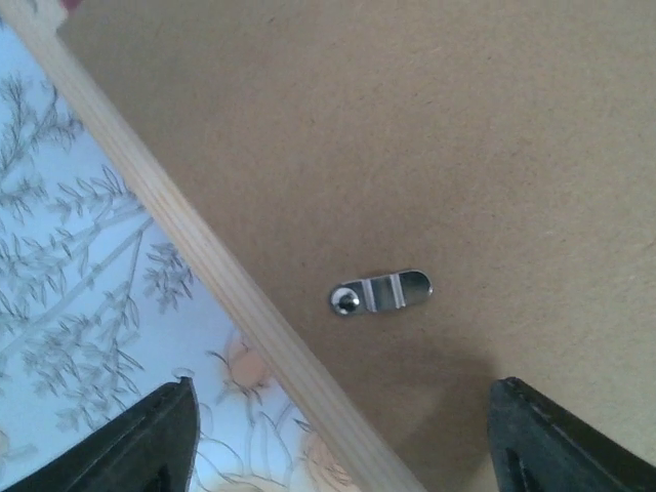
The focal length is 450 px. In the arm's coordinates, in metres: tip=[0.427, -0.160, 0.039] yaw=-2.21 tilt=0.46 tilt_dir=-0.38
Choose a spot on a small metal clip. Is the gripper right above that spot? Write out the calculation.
Small metal clip: at (386, 292)
Spot straight below the gripper: (347, 387)
Error right in the image ≈ 0.009 m
Error up in the image ≈ 0.023 m
Image right, in the arm's axes = (cos(yaw), sin(yaw)) = (cos(-2.21), sin(-2.21)) = (-0.597, -0.803)
Image up, in the arm's axes = (-sin(yaw), cos(yaw)) = (0.803, -0.597)
Move = error right * image right + error up * image up = 0.009 * (-0.597, -0.803) + 0.023 * (0.803, -0.597) = (0.013, -0.021) m
Goal = tip + move = (0.427, -0.160) + (0.013, -0.021) = (0.440, -0.181) m
Distance to move = sqrt(0.013^2 + (-0.021)^2) = 0.025 m
Lined up (within 0.02 m)? 0.025 >= 0.02, so no
